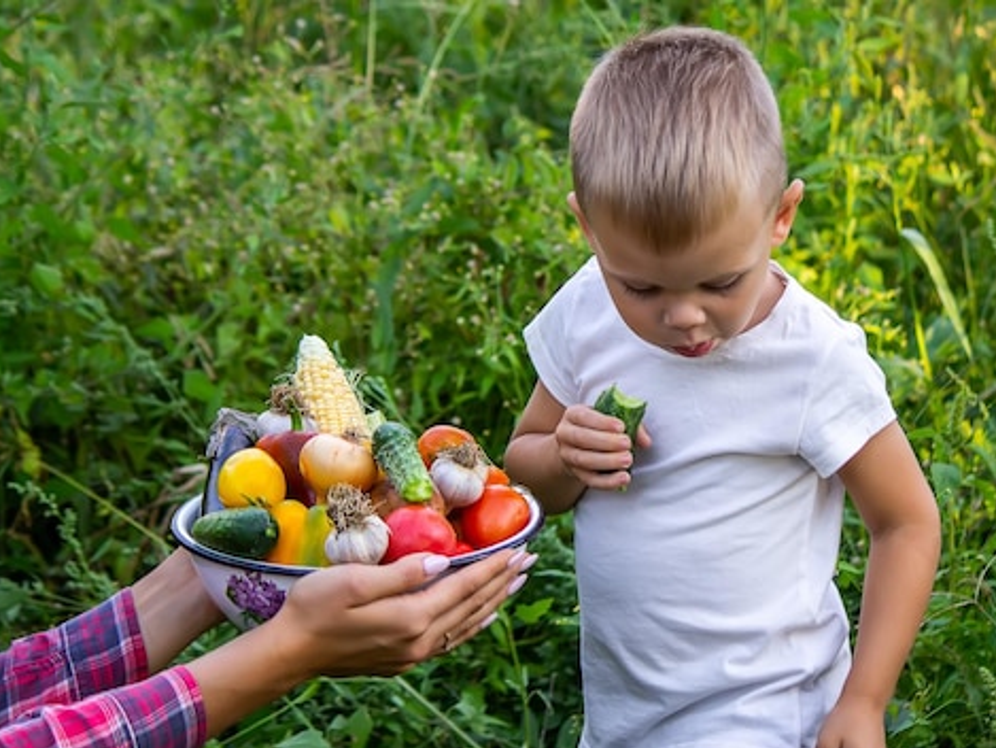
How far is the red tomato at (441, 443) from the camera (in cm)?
229.1
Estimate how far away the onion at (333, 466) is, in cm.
216.4
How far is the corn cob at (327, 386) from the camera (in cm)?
234.6
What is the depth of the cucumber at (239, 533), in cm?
209.6
